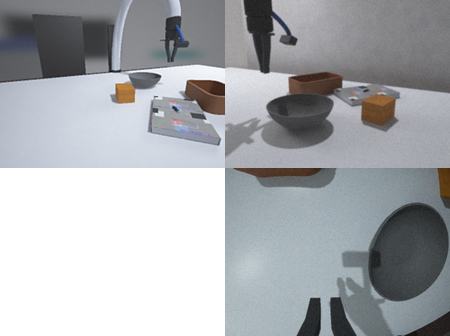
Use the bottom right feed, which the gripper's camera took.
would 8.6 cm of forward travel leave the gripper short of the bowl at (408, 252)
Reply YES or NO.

YES

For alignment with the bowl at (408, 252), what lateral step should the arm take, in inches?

right: 6.5 in

